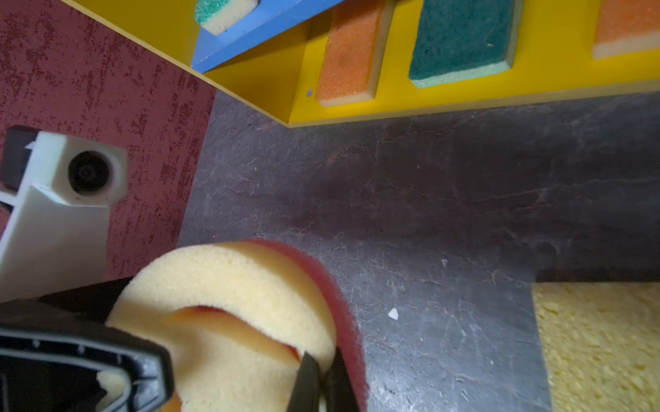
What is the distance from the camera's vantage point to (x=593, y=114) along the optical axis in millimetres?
176

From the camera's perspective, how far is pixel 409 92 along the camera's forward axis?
25.1cm

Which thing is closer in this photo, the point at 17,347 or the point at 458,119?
the point at 17,347

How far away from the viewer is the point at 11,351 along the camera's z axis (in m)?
0.081

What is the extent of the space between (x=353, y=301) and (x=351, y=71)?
0.213 m

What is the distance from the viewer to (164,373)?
3.08 inches

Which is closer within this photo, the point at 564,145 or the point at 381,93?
the point at 564,145

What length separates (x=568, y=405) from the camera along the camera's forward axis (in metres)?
0.148

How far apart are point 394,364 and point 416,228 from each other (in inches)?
4.18

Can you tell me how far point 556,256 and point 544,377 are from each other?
2.69 inches

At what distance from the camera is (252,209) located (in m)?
0.404

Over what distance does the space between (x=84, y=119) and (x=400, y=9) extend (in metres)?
0.566

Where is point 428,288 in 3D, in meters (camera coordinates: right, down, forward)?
(0.077, 0.061, 0.218)

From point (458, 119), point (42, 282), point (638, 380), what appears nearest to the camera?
point (42, 282)

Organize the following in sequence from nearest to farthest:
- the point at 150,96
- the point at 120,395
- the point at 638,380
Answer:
the point at 120,395
the point at 638,380
the point at 150,96

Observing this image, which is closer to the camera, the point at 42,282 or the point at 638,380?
the point at 42,282

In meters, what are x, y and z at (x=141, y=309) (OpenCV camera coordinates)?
(-0.070, 0.036, 0.097)

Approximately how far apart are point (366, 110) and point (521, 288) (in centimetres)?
19.3

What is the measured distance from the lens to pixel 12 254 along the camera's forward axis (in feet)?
0.340

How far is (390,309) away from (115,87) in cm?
62.3

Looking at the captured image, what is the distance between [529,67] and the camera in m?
0.192

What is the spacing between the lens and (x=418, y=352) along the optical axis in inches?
8.38

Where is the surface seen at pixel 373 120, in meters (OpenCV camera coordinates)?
(0.045, -0.083, 0.286)
